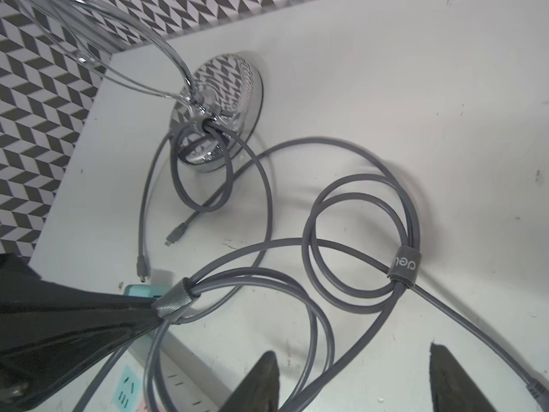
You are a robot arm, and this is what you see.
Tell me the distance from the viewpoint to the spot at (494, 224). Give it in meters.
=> 0.157m
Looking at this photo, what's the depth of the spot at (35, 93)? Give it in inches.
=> 24.8in
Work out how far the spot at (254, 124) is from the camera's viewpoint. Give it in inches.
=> 13.2in
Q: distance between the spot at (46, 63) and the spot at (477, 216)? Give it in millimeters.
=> 786mm
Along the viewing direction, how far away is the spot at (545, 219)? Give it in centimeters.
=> 14.0cm
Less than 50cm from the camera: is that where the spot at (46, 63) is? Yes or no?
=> No
